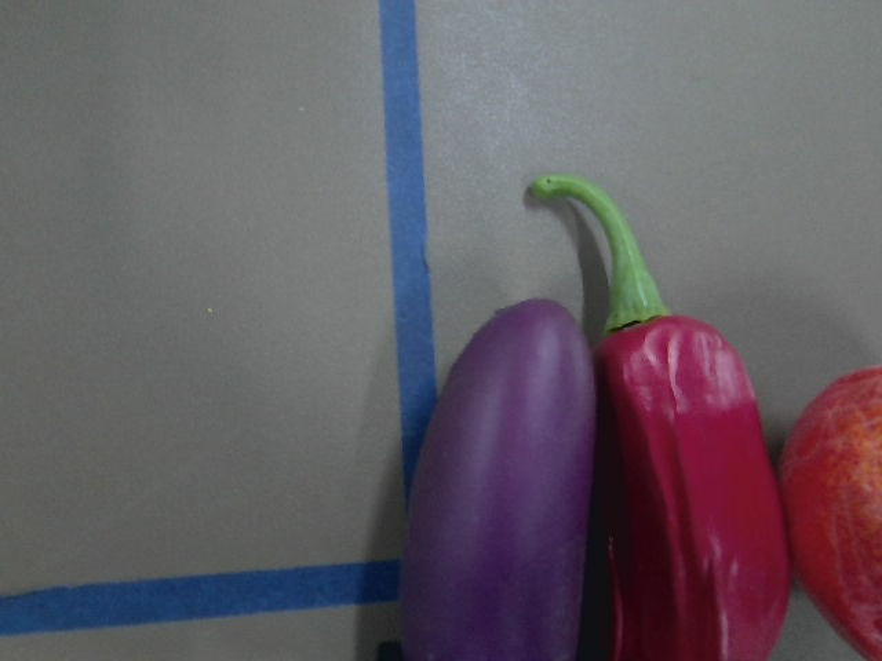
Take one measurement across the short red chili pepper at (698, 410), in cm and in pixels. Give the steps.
Real size ≈ 3.7 cm
Opposite edges: (603, 427), (756, 401)
Size in pixels = √((756 − 603)² + (427 − 401)²) = 155 px
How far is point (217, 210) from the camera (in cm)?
16.2
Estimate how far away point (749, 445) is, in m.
0.15
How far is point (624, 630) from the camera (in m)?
0.15
